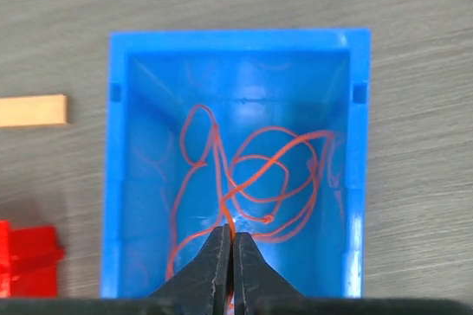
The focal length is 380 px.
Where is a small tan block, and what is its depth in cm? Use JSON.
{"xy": [21, 112], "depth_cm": 33.4}
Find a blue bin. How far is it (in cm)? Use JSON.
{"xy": [283, 78], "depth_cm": 26.0}
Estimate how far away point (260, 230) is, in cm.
31.9
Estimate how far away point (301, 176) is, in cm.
31.5
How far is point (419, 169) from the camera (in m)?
0.309
